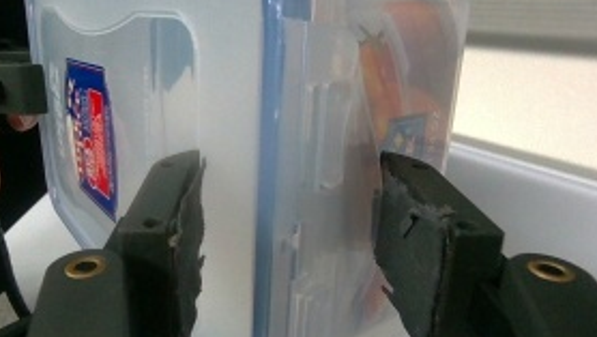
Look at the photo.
The point at <490, 39> is more remote from the camera than the point at <91, 187> by 15.0 centimeters.
In camera coordinates, the container at <217, 41> has a depth of 9.0 centimeters.
The actual distance between the point at <48, 204> and the container at <217, 41> is close to 50.1 centimeters.
The camera's distance to the point at <48, 204> comes out to 50.5 centimeters.
From the lens, the point at <271, 28> is about 7.8 centimeters away.
distance from the point at <91, 187> to the point at <458, 230> is roughly 17.4 centimeters
In camera coordinates, the point at <379, 28> has a depth of 10.1 centimeters.
The point at <348, 239> lies at roughly 10.1 centimeters from the camera.
